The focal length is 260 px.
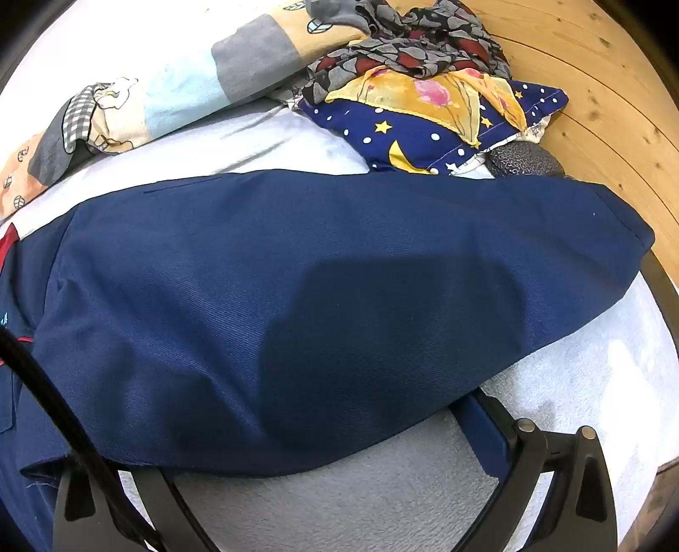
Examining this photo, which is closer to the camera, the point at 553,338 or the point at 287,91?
the point at 553,338

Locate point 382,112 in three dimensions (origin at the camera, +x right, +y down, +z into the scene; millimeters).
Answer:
(44, -165, 196)

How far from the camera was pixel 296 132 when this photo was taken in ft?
0.873

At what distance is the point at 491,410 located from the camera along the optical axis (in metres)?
0.073

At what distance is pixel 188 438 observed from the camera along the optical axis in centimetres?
6.8

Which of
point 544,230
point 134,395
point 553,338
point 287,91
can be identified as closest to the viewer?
point 134,395

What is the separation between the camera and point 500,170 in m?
0.195

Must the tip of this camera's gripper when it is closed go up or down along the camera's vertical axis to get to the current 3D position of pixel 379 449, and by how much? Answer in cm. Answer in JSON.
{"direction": "down", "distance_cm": 2.3}

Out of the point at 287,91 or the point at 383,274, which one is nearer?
the point at 383,274

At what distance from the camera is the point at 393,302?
9.3 centimetres

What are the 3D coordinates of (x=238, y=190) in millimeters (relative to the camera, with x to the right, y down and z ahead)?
(-54, -57, 132)

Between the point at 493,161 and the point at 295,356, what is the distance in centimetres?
25.4

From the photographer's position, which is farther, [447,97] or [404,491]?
[447,97]

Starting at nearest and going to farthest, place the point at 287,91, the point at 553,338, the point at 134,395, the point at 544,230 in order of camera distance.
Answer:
1. the point at 134,395
2. the point at 553,338
3. the point at 544,230
4. the point at 287,91

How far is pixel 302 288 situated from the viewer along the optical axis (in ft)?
0.308

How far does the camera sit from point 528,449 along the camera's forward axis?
5.0 cm

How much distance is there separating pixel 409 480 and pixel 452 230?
108 mm

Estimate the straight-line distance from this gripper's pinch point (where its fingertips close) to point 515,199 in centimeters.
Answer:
17.4

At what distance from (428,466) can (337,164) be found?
23.0 cm

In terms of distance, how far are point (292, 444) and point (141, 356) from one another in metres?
0.067

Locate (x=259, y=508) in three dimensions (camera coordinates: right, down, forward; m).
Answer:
(-0.027, 0.078, 0.067)

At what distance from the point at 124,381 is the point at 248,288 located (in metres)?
0.064

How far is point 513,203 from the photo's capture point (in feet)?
0.491

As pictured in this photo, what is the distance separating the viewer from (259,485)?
2.89 inches

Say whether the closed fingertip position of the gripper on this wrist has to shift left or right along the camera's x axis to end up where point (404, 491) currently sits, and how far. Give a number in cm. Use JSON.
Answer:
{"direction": "right", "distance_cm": 2.5}

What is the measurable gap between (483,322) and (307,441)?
8.0 cm

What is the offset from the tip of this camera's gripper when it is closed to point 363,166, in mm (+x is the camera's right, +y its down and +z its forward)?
(25, -150, 87)
